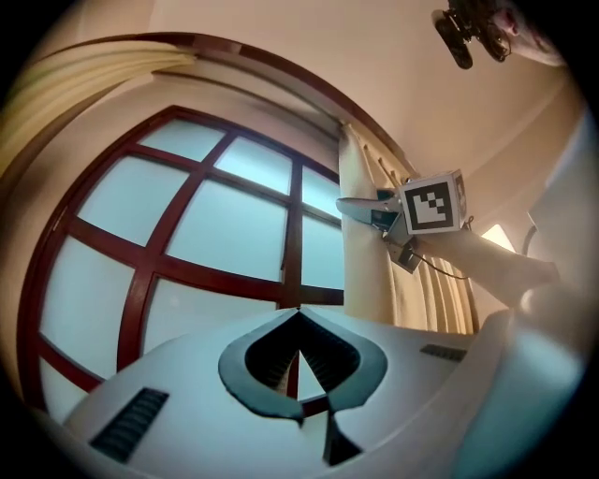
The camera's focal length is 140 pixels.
**Question:** If I drew a straight line from the spot at pixel (x=259, y=247) to the spot at pixel (x=332, y=196), how long would it be in inches? Roughly is fine. Format: JSON
**Answer:** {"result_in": 15}

**Question:** If I drew a straight line from the spot at pixel (x=240, y=191) to the spot at pixel (x=331, y=181), how long would it be in inches? Roughly is fine. Format: JSON
**Answer:** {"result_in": 17}

**Question:** If I drew a straight line from the spot at pixel (x=273, y=169) to the spot at pixel (x=281, y=153), how long would it be in inches? Roughly is fine. Format: JSON
**Answer:** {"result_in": 5}

**Question:** Estimate the camera's range to the spot at pixel (x=417, y=188). (Unit: inches) Roughly is fine. Format: JSON
**Answer:** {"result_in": 6}

**Question:** The spot at pixel (x=281, y=153): less than 10 inches from camera? Format: JSON
**Answer:** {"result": false}

**Question:** Need to know if the spot at pixel (x=259, y=247) is further from the camera than the spot at pixel (x=273, y=169). Format: JSON
**Answer:** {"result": false}

**Question:** Estimate the camera's range to the spot at pixel (x=332, y=196). (Unit: inches) Roughly is fine. Format: JSON
**Answer:** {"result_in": 22}

